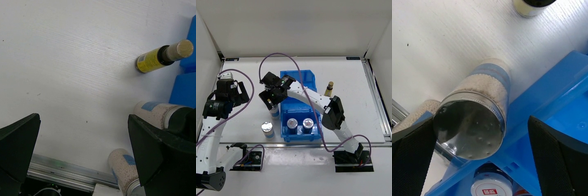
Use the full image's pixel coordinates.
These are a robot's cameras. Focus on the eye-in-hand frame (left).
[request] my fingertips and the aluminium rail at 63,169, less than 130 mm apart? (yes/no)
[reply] no
